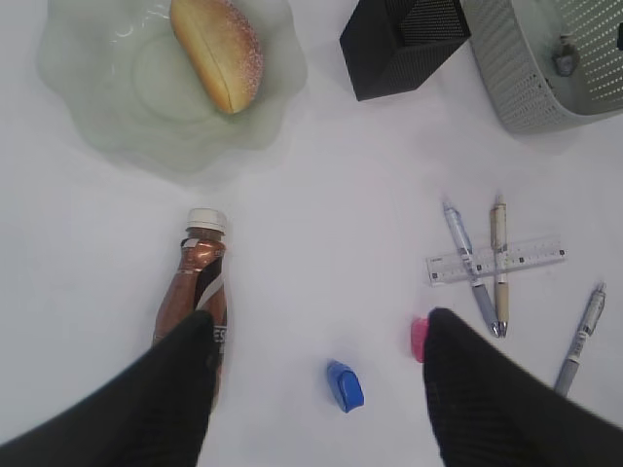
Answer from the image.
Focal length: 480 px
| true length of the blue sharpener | 1.9 inches. |
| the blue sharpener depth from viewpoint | 16.1 inches. |
